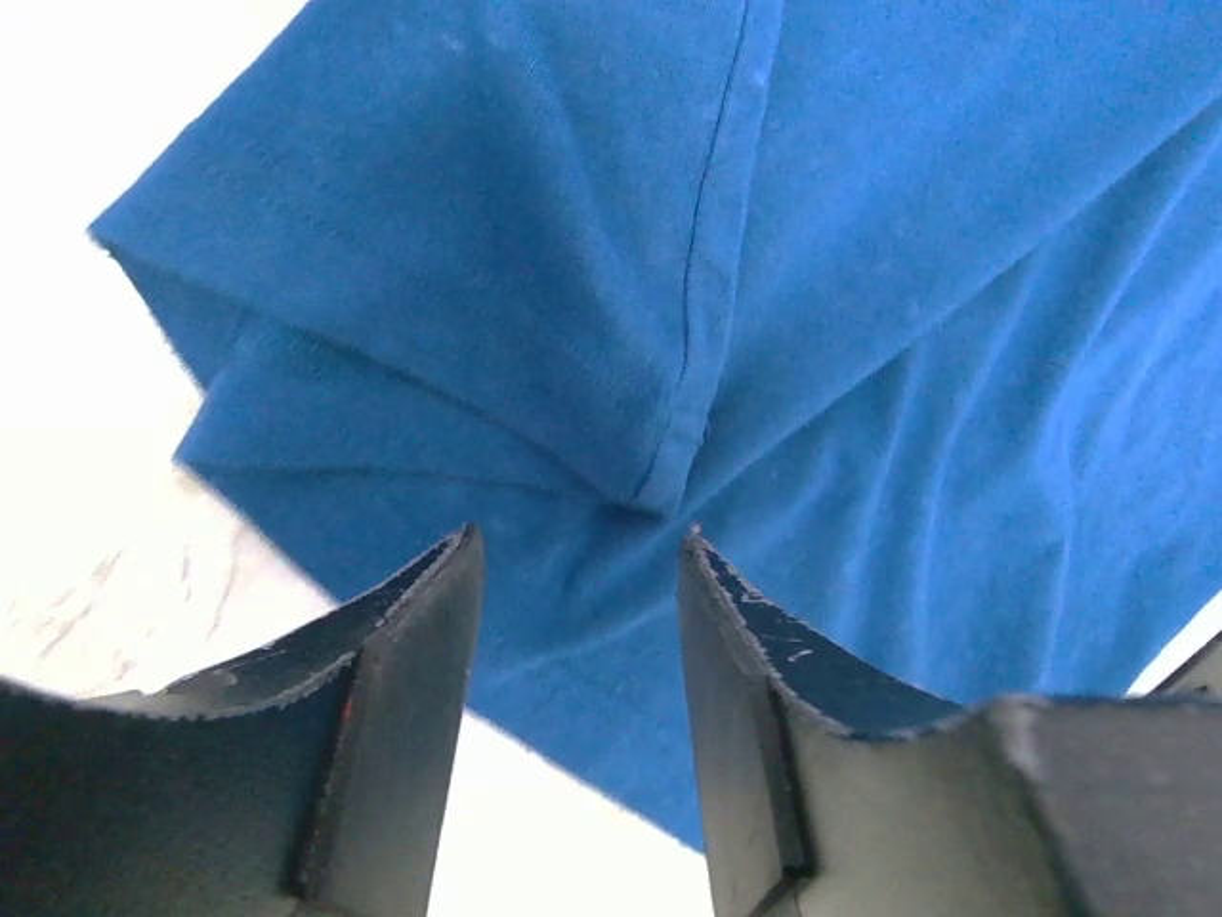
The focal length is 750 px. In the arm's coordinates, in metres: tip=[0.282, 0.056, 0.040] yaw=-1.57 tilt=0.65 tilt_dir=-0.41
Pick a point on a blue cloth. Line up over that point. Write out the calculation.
Blue cloth: pixel (842, 285)
Where the gripper would land: (548, 503)
Offset right in the image ≈ 0.075 m
Offset up in the image ≈ 0.050 m
Image right, in the arm's axes = (cos(yaw), sin(yaw)) = (cos(-1.57), sin(-1.57)) = (0.001, -1.000)
Image up, in the arm's axes = (-sin(yaw), cos(yaw)) = (1.000, 0.001)
Move = offset right · image right + offset up · image up = 0.075 · (0.001, -1.000) + 0.050 · (1.000, 0.001) = (0.050, -0.075) m
Goal = tip + move = (0.282, 0.056) + (0.050, -0.075) = (0.332, -0.019) m
Length of the move = √(0.050² + (-0.075)²) = 0.090 m
Lined up before the move (within 0.02 m)? 0.090 ≥ 0.02, so no
